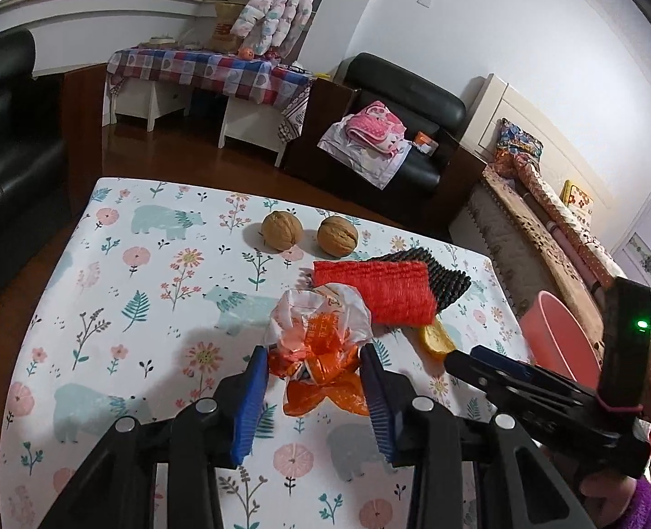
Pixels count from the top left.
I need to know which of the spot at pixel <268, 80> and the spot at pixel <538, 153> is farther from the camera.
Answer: the spot at pixel <538, 153>
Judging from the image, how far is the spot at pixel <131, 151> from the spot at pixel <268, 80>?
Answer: about 80.6 cm
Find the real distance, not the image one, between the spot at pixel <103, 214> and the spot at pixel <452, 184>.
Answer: about 139.2 cm
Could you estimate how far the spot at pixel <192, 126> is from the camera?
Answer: about 154.5 cm
